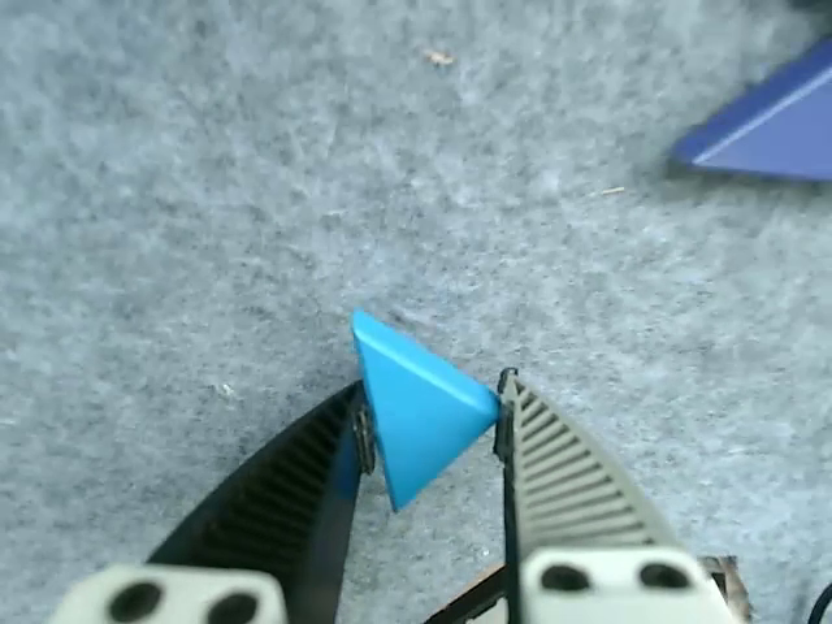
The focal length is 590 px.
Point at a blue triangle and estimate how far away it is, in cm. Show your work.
Pixel: (432, 410)
Edges: (372, 411), (482, 386)
Span in the image = sqrt((482 - 372)^2 + (411 - 386)^2) = 113 px
Real span: about 2.2 cm
Distance from the camera = focal length * real span / span in the image = 590 * 2.2 / 113 = 11.5 cm
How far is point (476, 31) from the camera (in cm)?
9.5
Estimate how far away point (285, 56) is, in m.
0.10
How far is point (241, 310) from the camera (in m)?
0.12
